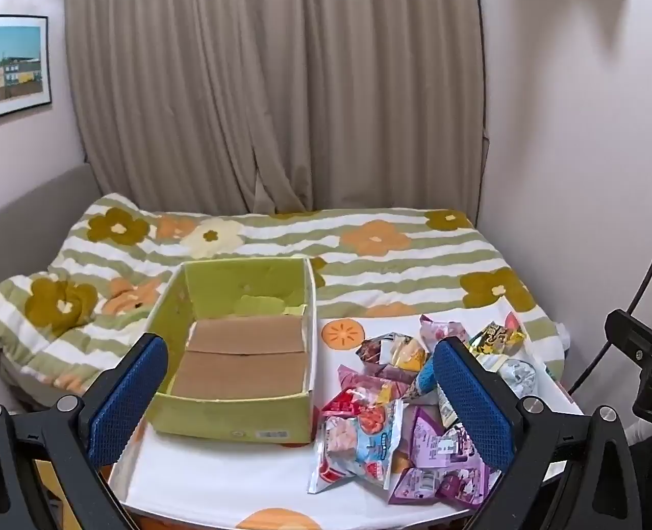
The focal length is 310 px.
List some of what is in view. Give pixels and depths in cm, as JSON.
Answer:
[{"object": "white-covered counter", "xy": [221, 477], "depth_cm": 32.6}, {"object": "green cardboard box", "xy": [236, 415], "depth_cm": 33.0}]

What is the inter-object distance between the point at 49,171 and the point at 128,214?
0.483 m

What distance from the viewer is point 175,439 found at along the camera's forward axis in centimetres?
36.8

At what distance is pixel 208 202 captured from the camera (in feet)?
5.075

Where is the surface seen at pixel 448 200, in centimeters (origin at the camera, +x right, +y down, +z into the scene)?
(63.9, -32.5, 151.8)

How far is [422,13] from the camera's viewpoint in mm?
1077

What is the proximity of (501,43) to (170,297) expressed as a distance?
1561mm

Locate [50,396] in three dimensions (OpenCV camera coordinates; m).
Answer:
(-0.840, 0.428, 0.627)

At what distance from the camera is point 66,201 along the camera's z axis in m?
1.055

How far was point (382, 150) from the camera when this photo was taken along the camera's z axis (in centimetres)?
144.2

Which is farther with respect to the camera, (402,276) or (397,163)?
(397,163)

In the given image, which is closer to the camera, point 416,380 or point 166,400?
point 166,400

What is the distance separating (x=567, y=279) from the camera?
83.6cm

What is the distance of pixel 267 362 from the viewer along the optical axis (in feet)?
1.646

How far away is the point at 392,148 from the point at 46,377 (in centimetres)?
168.6

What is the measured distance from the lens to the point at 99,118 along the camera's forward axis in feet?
3.879

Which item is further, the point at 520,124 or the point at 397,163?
the point at 397,163

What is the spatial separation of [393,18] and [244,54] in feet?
2.341
